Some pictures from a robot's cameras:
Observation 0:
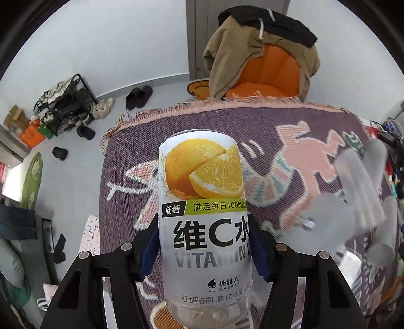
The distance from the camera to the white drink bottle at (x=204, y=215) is 8.0 cm.
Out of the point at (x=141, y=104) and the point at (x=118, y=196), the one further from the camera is the point at (x=141, y=104).
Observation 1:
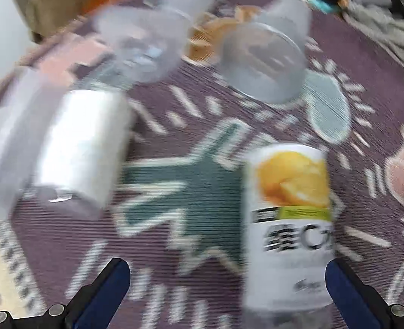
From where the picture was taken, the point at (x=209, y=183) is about 20.2 cm away.
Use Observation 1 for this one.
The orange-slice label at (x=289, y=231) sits 12.3 cm from the camera.
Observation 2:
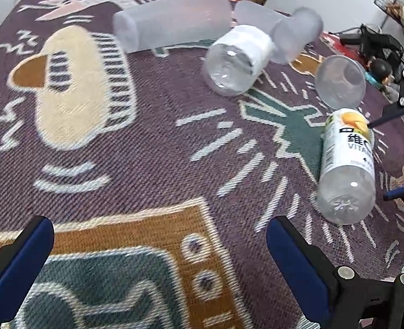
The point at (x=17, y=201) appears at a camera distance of 15.3 cm.
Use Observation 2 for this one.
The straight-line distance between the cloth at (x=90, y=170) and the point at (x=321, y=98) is 36.2 cm.
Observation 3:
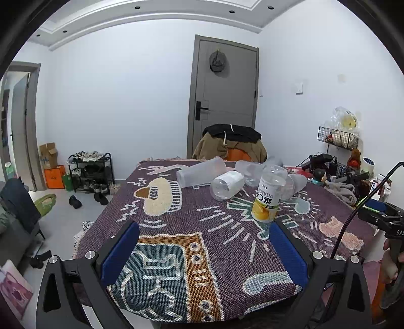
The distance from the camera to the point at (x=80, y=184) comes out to 170.2 cm.
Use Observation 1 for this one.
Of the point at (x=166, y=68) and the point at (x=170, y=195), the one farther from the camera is the point at (x=166, y=68).
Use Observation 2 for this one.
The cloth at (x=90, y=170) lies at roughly 19.0 cm from the camera.
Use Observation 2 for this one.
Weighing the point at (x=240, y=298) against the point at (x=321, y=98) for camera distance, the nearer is the point at (x=240, y=298).
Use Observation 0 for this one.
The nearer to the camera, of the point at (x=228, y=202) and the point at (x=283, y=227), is the point at (x=228, y=202).
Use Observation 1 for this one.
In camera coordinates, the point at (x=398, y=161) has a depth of 19.9 cm.
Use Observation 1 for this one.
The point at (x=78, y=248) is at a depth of 18.4 cm.
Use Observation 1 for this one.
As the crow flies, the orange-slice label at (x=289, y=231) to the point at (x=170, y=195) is 10.9 cm.
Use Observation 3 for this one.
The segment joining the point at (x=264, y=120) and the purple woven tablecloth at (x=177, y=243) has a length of 185.9 cm.
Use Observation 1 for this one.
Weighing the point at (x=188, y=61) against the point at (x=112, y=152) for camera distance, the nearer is the point at (x=112, y=152).
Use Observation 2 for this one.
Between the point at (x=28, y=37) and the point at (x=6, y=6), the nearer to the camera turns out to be the point at (x=28, y=37).
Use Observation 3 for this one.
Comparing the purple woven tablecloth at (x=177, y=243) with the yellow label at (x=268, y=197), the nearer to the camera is the purple woven tablecloth.
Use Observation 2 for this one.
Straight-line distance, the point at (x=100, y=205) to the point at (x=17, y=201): 6.6 cm.
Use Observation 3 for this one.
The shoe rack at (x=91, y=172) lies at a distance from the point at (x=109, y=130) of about 59.4 cm.
